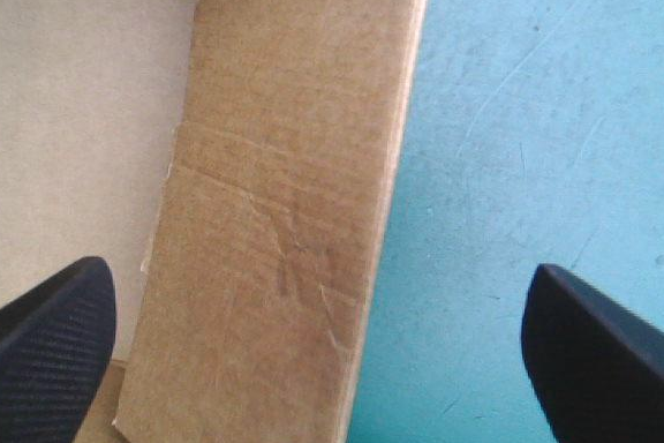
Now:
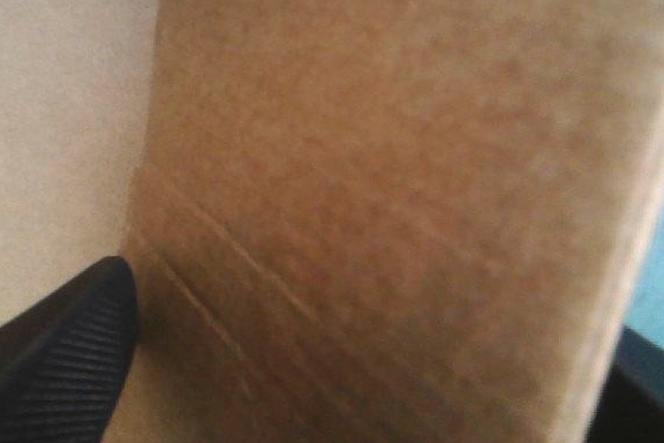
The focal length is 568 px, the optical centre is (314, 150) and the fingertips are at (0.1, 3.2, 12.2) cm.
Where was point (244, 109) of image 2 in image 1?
[250, 67]
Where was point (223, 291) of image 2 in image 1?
[240, 169]
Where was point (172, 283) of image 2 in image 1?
[205, 181]
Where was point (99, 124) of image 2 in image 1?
[166, 120]
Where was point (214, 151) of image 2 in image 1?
[232, 96]
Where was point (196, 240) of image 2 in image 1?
[221, 149]
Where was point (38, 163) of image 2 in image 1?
[125, 148]
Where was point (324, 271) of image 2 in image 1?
[295, 130]
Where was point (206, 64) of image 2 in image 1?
[226, 51]
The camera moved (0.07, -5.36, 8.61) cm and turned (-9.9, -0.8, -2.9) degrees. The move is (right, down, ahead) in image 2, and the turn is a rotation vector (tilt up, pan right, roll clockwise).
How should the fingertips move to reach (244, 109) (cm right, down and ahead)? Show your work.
Match in image 1: (250, 67)
Lens distortion: small
Corrected for the turn = (250, 67) rotated by (9.9, 0.8, 2.9) degrees = (263, -40)
Shift in y = -40 - 109 = -149 px
Pixels from centre = -40 - 150 = -190 px
Depth = (focal length · move down - pixels from centre · move ahead) / shift = (568 · (-5.36) - (-190) · 8.61) / (-149) = (-3044.48 - (-1635.9)) / (-149) = -1408.58 / (-149) = 9.5 cm
Right of the camera = (x - centre x) · depth / focal length = (244 - 314) · 9.5 / 568 = -1.2 cm
Down from the camera = (y - centre y) · depth / focal length = (109 - 150) · 9.5 / 568 = -0.7 cm
From the fingertips = (right, down, depth) - fingertips = (-1.2, -0.7, 9.5) - (0.1, 3.2, 12.2) = (-1.3, -3.9, -2.7) cm
If I closed now, would that point be between the fingertips? no
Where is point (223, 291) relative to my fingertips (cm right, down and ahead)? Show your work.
Match in image 1: (240, 169)
Lens distortion: small
Corrected for the turn = (240, 169) rotated by (9.9, 0.8, 2.9) degrees = (249, 67)
Shift in y = 67 - 291 = -224 px
Pixels from centre = 67 - 150 = -83 px
Depth = (focal length · move down - pixels from centre · move ahead) / shift = (568 · (-5.36) - (-83) · 8.61) / (-224) = (-3044.48 - (-714.63)) / (-224) = -2329.85 / (-224) = 10.4 cm
Right of the camera = (x - centre x) · depth / focal length = (223 - 314) · 10.4 / 568 = -1.7 cm
Down from the camera = (y - centre y) · depth / focal length = (291 - 150) · 10.4 / 568 = 2.6 cm
From the fingertips = (right, down, depth) - fingertips = (-1.7, 2.6, 10.4) - (0.1, 3.2, 12.2) = (-1.8, -0.6, -1.8) cm
If I closed now, would that point be between the fingertips? maybe
